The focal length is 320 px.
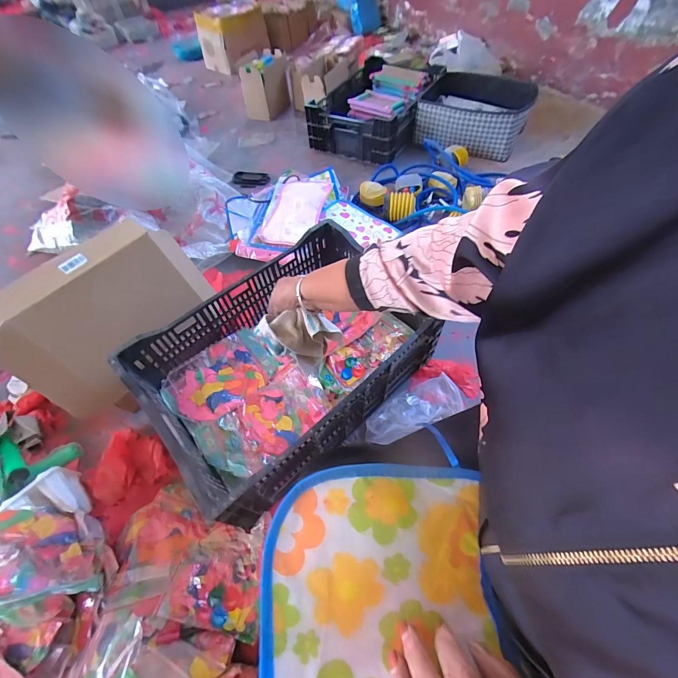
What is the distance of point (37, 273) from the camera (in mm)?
709

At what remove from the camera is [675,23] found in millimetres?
1256

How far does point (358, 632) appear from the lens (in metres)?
0.26

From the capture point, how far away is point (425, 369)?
2.768 ft

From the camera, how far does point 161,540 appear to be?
64.1 centimetres

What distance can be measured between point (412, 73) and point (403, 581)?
81.19 inches

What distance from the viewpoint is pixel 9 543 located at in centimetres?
55.1

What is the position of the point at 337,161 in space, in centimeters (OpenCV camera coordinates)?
(-0.5, -80.9, 148.2)

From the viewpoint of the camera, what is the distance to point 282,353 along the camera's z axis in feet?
1.81

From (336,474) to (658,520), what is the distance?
0.20 meters

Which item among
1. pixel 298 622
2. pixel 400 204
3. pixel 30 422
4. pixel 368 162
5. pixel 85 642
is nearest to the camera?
pixel 298 622

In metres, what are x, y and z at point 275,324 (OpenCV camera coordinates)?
(-0.104, -0.024, 0.531)

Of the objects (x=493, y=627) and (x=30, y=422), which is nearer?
(x=493, y=627)

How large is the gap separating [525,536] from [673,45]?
2.32 metres

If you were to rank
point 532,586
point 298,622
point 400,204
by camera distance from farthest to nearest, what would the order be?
point 400,204 > point 298,622 > point 532,586

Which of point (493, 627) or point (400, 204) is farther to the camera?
point (400, 204)

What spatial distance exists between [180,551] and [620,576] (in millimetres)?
730

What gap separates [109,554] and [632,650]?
30.16 inches

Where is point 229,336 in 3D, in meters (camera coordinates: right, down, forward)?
(-0.283, -0.006, 0.837)

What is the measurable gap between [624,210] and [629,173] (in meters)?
0.02

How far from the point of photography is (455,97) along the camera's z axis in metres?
1.45

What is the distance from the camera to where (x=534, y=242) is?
0.656 feet

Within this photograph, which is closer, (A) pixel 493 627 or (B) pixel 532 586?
(B) pixel 532 586
